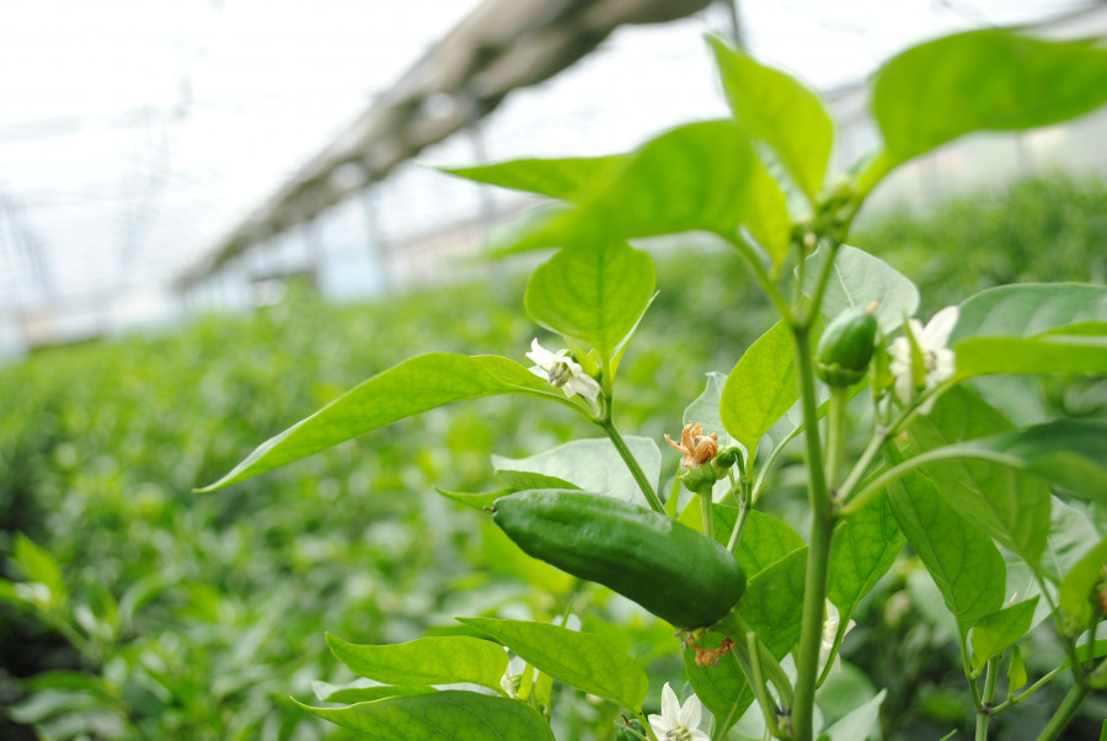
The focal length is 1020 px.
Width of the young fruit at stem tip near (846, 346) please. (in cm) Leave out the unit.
1.2

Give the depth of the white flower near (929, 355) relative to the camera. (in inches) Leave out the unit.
9.8

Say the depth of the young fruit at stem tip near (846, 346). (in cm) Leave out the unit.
23.5

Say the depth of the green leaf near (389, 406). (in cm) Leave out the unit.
26.4

